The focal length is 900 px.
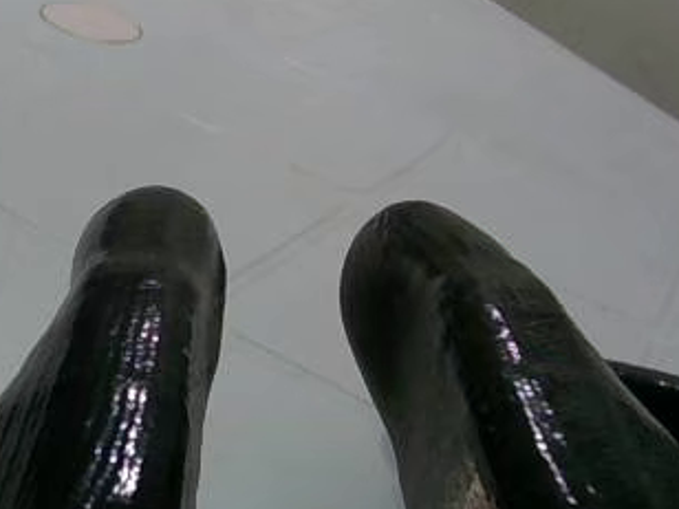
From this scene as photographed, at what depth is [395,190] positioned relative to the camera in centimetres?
35.9

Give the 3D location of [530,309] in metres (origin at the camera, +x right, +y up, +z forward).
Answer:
(0.016, -0.004, 0.079)

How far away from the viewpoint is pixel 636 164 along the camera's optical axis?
1.641 ft

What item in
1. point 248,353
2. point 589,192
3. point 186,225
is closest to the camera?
point 186,225

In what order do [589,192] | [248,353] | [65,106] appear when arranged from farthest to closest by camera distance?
[589,192] > [65,106] > [248,353]

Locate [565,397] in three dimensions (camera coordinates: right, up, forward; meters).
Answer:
(0.017, -0.011, 0.070)

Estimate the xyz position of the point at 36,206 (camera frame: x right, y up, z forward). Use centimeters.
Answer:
(-9.3, 1.5, 26.2)

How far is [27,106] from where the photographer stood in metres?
0.315

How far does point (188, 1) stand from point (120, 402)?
0.461 metres

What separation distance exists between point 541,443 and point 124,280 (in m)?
0.035

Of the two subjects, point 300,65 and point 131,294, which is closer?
point 131,294

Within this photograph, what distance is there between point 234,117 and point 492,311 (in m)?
0.304

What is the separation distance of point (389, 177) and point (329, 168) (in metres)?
0.028

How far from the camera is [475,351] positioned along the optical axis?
7.4 cm

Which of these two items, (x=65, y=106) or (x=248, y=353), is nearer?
(x=248, y=353)

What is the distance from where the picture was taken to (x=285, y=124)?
38.2 cm

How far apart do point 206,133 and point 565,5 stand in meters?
0.654

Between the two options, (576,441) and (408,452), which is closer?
(576,441)

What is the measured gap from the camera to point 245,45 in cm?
45.6

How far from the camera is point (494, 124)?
18.83 inches

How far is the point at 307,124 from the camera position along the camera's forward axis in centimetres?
39.1

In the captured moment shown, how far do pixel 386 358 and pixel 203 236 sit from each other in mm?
23

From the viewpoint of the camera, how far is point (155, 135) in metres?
0.330
